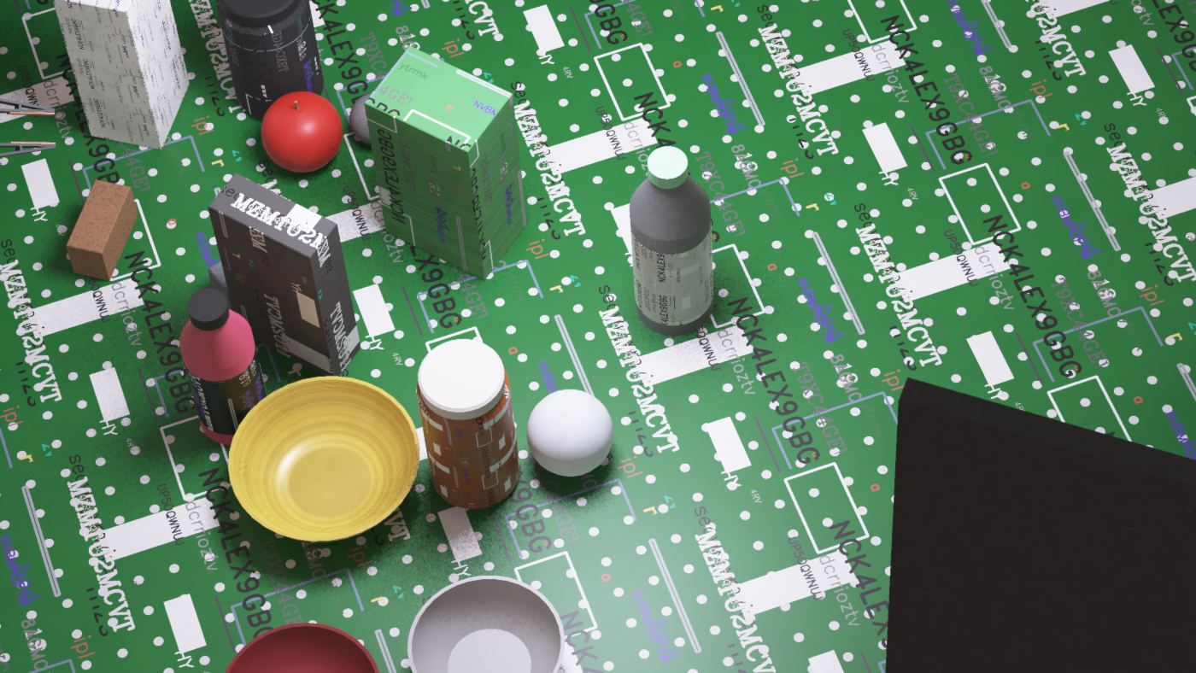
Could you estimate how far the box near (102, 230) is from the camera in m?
Approx. 2.80 m
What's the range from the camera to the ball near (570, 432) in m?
Approx. 2.65 m
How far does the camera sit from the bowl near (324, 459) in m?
Approx. 2.71 m
